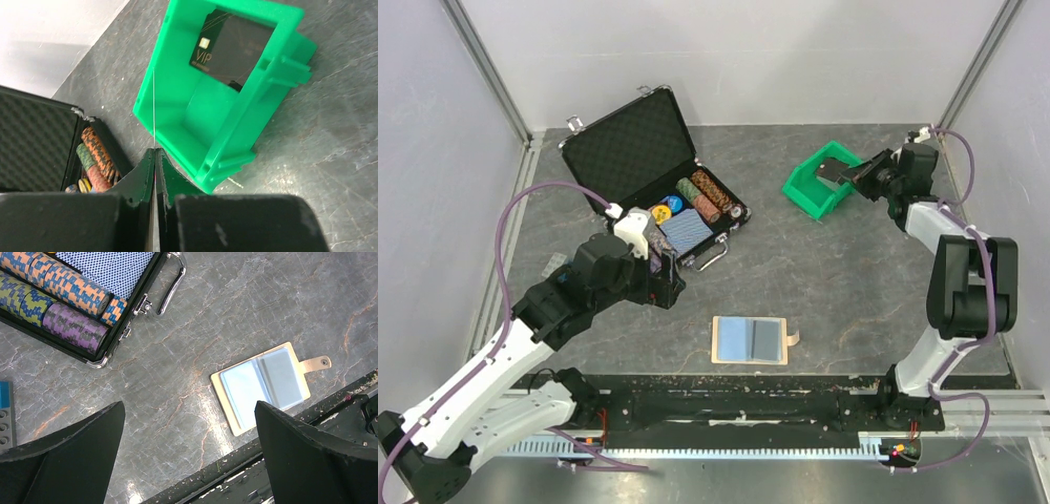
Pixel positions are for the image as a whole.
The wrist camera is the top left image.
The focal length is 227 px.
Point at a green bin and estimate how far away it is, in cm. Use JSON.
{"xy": [219, 141], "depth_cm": 17.5}
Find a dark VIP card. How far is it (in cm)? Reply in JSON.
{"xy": [232, 47], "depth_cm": 20.6}
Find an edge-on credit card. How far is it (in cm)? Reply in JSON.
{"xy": [153, 105], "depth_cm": 26.3}
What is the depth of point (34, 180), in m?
0.577
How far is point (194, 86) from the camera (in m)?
0.281
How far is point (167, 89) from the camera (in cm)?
26.1
